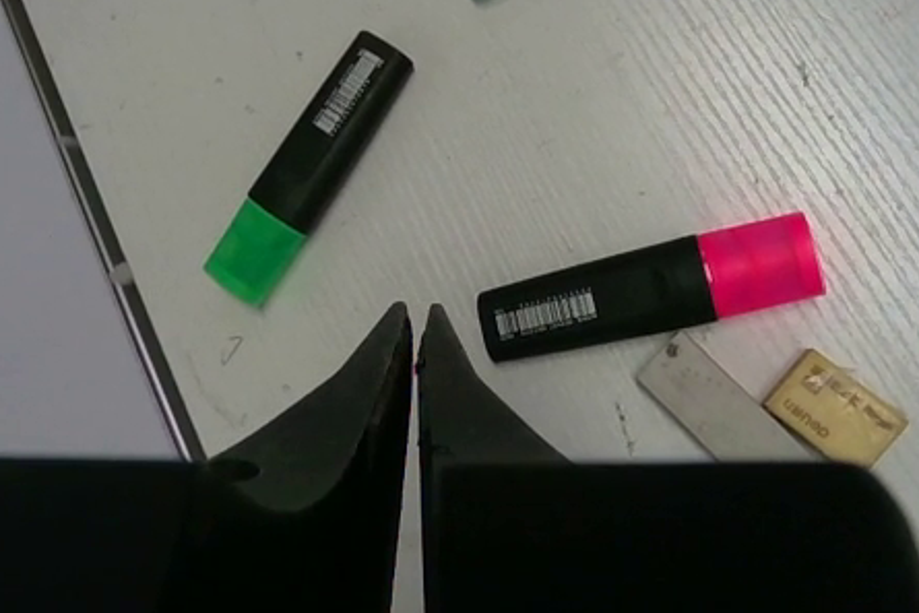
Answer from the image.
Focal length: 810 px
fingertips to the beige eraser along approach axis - 1.1 in.
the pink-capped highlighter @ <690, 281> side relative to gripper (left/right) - Right.
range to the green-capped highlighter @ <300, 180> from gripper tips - 5.8 in.
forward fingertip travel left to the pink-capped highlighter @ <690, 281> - 2.4 in.
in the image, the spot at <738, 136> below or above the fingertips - Above.
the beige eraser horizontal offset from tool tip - Right 4.4 in.
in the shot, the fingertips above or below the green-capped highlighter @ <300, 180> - Below.
